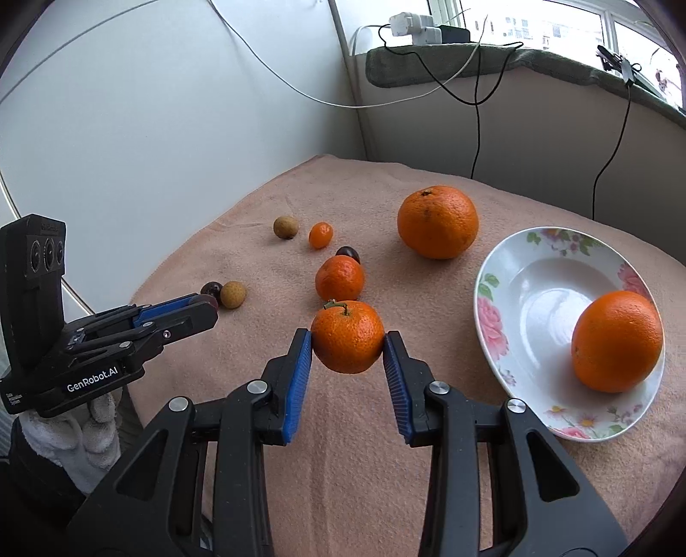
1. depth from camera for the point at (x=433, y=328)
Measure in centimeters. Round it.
~18cm
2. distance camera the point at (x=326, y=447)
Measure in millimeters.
~136mm
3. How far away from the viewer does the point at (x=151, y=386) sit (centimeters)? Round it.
~19cm
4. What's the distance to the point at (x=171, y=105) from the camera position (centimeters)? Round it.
~24cm
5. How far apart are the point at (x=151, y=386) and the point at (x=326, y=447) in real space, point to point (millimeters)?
~186mm
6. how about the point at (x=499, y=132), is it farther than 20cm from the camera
yes
